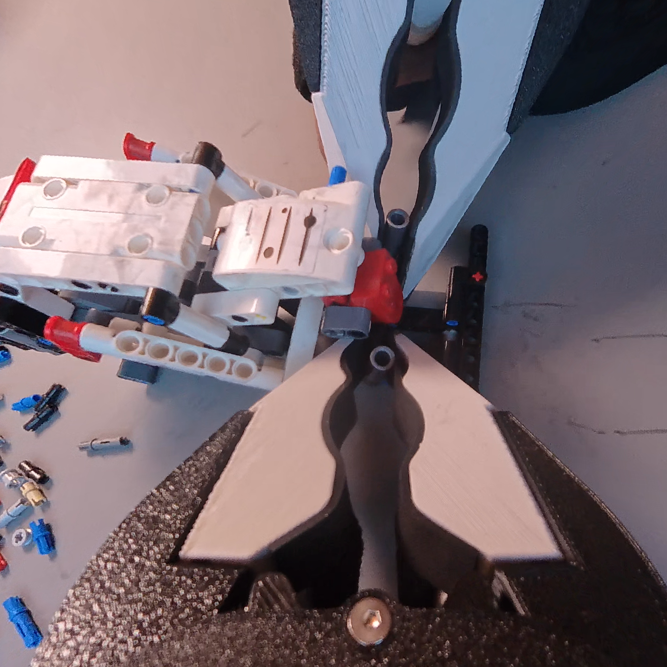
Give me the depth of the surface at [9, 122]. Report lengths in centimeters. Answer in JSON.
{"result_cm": 34.6}
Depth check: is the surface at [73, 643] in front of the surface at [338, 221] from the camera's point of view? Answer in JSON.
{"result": true}
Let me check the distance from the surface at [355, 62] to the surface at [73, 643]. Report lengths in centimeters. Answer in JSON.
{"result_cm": 15.0}
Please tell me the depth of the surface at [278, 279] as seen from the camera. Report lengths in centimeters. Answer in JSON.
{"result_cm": 10.8}
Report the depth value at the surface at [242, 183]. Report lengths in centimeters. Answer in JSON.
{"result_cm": 13.2}
